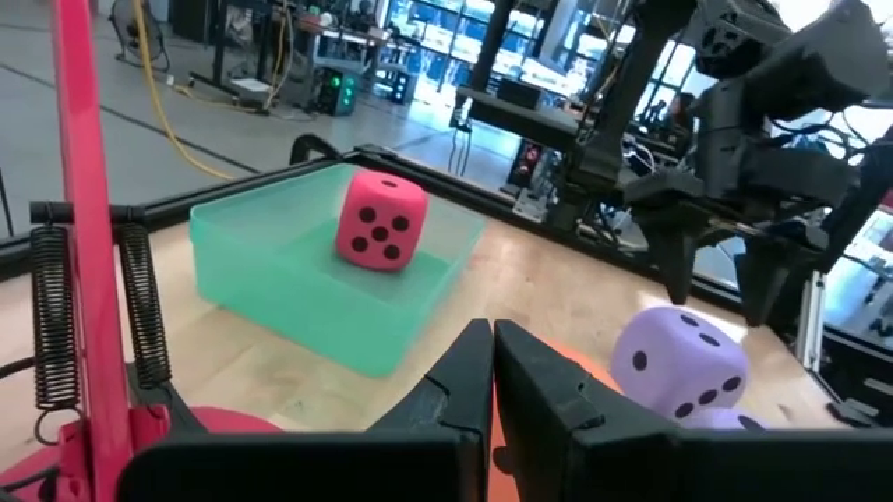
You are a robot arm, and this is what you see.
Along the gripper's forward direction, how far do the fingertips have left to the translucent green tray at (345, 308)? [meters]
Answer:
0.182 meters
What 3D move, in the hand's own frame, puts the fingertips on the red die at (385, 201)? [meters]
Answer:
0.074 meters to the left, 0.044 meters down and 0.332 meters forward
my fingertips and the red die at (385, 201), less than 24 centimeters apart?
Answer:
No
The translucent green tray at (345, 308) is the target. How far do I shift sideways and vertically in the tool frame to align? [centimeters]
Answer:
8.3 centimeters to the left and 8.5 centimeters down
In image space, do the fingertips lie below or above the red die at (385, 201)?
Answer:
Below
